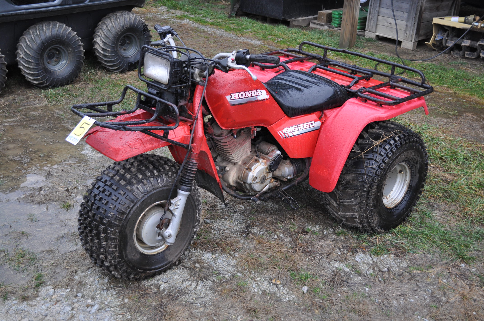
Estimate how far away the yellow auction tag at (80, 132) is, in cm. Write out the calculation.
Edges: (90, 117), (70, 142)
Physical size ≈ 16.9 cm
Apparent size = √((90 − 70)² + (142 − 117)²) = 32 px
Focal length ≈ 430 px
Depth = focal length × physical size / apparent size = 430 × 16.9 / 32 = 227.1 cm
